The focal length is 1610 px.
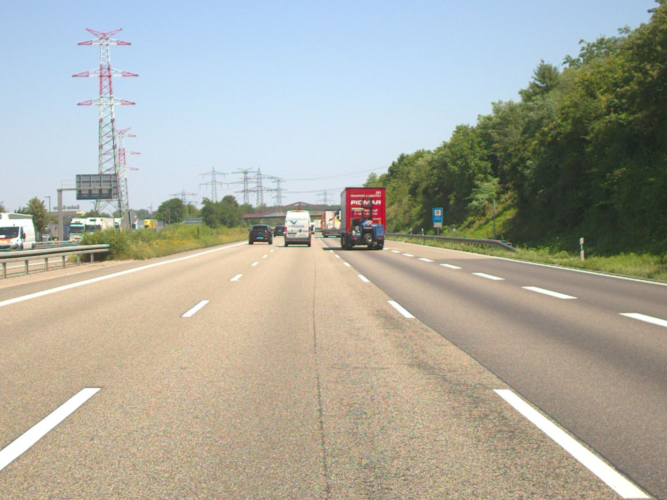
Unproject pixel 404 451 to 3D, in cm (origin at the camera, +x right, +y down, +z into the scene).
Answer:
(49, 138, 1111)

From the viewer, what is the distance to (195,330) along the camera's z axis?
78.7ft

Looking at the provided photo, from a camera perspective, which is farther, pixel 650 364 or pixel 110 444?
pixel 650 364

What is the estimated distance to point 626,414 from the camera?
44.1 ft

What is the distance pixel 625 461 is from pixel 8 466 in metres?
4.11

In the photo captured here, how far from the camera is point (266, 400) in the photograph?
14331 mm

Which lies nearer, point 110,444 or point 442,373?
point 110,444

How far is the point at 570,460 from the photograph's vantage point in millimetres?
10814

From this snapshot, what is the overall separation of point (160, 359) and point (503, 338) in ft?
18.8

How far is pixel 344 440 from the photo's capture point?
38.5 feet

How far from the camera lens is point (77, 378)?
643 inches

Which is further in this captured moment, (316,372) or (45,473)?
(316,372)

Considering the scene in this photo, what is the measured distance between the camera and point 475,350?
2019 centimetres

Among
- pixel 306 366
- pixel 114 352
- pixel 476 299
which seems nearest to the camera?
pixel 306 366

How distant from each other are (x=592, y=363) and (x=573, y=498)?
30.7 ft

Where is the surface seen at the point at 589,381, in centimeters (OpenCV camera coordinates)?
(258, 131, 1623)

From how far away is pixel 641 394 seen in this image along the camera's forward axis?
14959mm

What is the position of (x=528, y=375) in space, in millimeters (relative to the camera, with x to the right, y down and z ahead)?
(2058, 1316, 16994)

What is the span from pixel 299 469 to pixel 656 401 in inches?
201

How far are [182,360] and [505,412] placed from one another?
6001 millimetres

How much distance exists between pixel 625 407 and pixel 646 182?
56.6 m

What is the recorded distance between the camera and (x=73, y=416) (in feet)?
42.8

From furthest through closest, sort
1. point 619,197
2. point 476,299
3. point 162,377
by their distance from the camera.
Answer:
point 619,197 → point 476,299 → point 162,377
